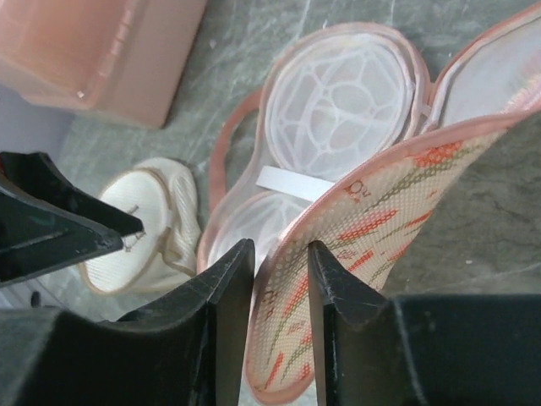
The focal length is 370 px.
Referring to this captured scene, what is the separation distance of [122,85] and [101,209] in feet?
0.577

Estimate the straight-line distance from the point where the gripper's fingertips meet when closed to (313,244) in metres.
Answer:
0.020

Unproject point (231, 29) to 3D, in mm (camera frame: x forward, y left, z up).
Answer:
(498, 53, 235)

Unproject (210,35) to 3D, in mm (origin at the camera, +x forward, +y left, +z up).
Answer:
(521, 83, 237)

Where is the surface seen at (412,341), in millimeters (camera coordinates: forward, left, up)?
(31, -12, -12)

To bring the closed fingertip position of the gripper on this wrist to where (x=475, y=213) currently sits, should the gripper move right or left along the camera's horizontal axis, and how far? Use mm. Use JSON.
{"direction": "right", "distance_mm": 153}

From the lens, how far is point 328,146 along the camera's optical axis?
0.346m

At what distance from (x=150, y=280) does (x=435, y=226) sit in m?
0.316

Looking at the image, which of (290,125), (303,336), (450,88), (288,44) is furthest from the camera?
(288,44)

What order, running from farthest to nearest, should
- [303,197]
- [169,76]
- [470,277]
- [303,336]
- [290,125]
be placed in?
[169,76] → [290,125] → [303,197] → [470,277] → [303,336]

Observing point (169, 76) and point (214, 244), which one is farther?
point (169, 76)

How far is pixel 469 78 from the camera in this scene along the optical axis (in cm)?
26.4

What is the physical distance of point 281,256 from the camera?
0.147 meters

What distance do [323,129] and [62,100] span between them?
1.081 feet

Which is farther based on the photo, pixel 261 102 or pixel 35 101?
pixel 35 101

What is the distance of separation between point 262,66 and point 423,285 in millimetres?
311

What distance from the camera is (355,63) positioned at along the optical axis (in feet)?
1.121

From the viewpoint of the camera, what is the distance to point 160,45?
483 millimetres

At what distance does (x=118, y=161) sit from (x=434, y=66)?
0.468 m

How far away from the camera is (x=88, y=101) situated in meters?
0.436

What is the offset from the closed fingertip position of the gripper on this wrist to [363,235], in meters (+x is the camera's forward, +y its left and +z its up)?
(0.018, -0.039, 0.003)

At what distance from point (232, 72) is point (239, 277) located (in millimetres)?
413

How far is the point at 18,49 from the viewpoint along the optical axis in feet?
1.253

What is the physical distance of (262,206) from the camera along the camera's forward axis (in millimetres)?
371

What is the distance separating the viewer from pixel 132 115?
48.6cm

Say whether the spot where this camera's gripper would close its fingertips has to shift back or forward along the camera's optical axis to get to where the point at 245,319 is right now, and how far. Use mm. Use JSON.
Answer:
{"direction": "back", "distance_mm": 24}
